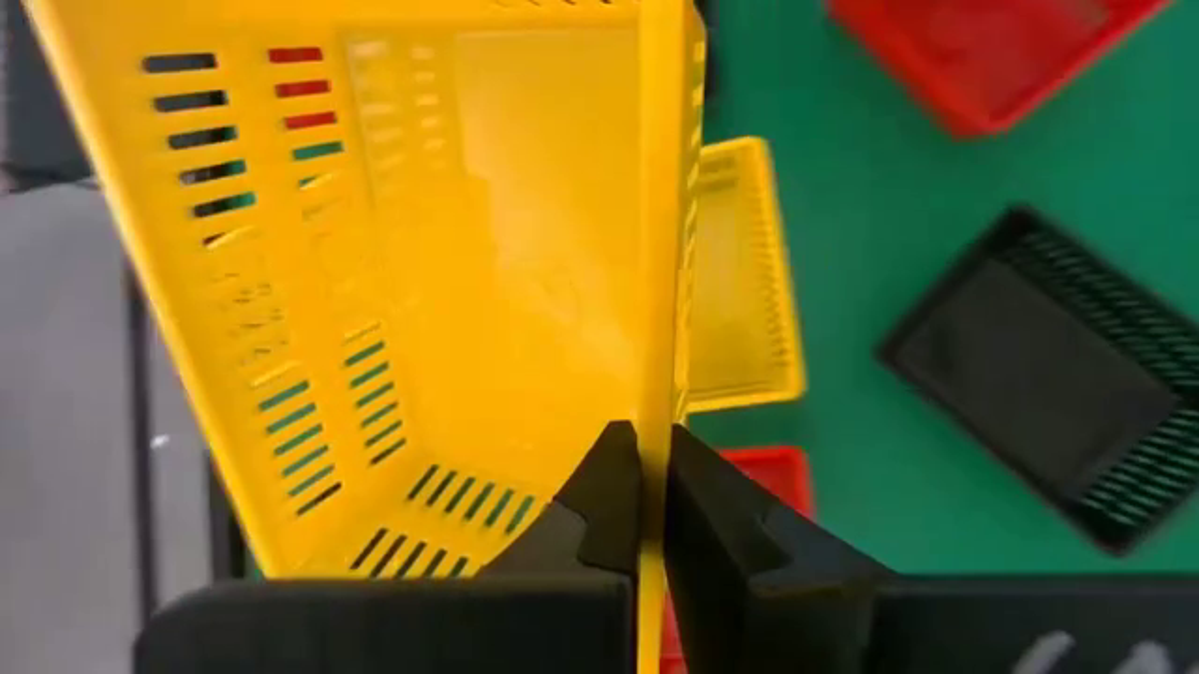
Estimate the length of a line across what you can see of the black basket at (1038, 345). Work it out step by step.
Physical size ≈ 11.6 cm
Edges: (1003, 458), (1144, 291)
Size in pixels = sqrt((1144 - 1003)^2 + (458 - 291)^2) = 219 px
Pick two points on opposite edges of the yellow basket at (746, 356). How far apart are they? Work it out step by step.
Physical size ≈ 15.6 cm
Edges: (745, 139), (745, 405)
Size in pixels = 405 - 139 = 266 px
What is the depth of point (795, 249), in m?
0.402
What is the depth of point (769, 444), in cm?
40.1
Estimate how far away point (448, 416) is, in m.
0.206
